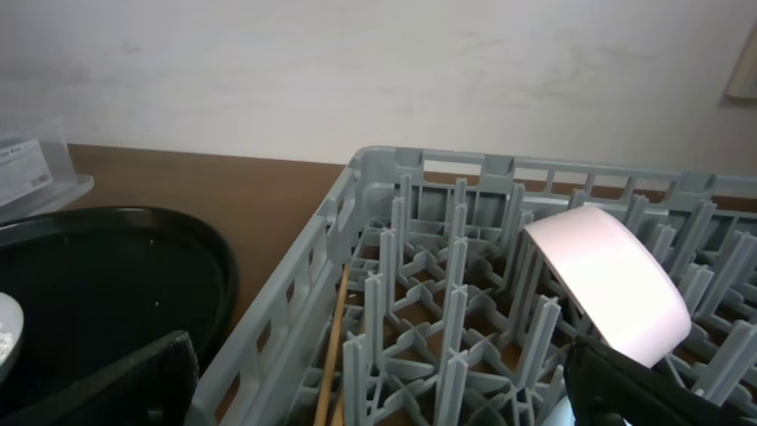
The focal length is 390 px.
Along the tool axis, the chopstick at pixel (329,367) sits beyond the tool tip by 0.129 m.
The alignment correction needed for the chopstick at pixel (329,367) in the tool frame is 0.033 m left and 0.142 m down.
